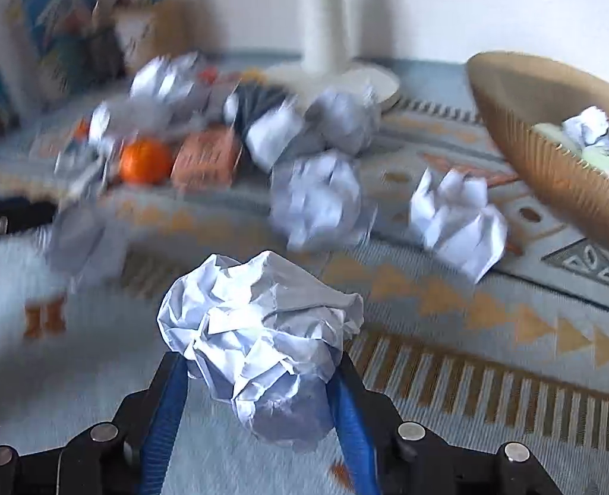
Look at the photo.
Pixel (x=9, y=482) and pixel (x=267, y=485) differ in depth, and the closer of them is pixel (x=9, y=482).
The distance from the camera to pixel (x=270, y=245) comes out to 20.7 cm.
Looking at pixel (x=126, y=299) and pixel (x=211, y=73), what sits nearer the lens is pixel (x=126, y=299).
